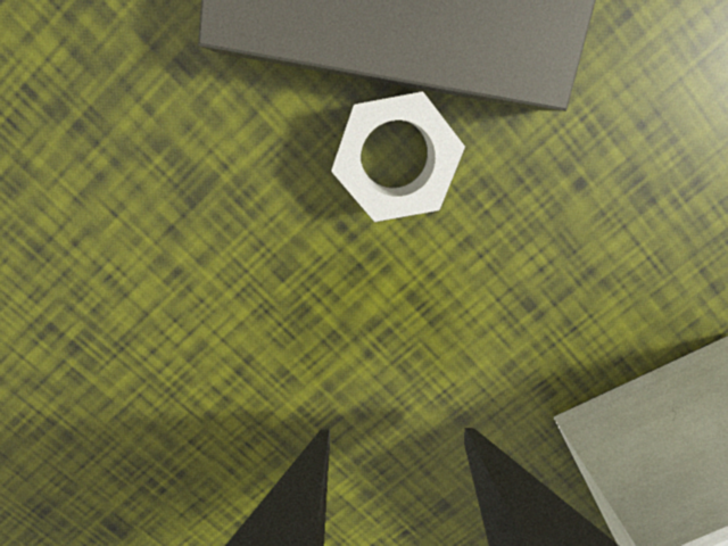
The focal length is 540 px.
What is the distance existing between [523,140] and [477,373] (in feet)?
0.21

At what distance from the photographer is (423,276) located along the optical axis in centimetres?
14.1

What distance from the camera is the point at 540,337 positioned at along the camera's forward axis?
0.15m

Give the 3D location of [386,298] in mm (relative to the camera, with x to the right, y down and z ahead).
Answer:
(6, 7, 142)

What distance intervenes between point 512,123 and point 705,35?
0.156 ft

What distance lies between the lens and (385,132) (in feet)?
0.42

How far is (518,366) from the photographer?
149 millimetres

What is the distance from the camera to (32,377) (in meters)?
0.15

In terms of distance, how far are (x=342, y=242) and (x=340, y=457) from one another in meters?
0.06

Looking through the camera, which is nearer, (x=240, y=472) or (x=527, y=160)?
(x=527, y=160)

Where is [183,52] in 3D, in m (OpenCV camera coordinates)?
(-0.042, -0.051, 0.124)

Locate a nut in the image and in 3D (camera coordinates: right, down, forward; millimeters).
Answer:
(433, 170), at (16, -23, 119)

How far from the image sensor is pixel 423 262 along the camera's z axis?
139 mm

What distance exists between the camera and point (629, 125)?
0.13 meters

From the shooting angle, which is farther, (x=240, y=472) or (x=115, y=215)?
(x=240, y=472)

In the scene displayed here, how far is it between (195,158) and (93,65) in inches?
1.18

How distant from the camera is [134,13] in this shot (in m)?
0.12
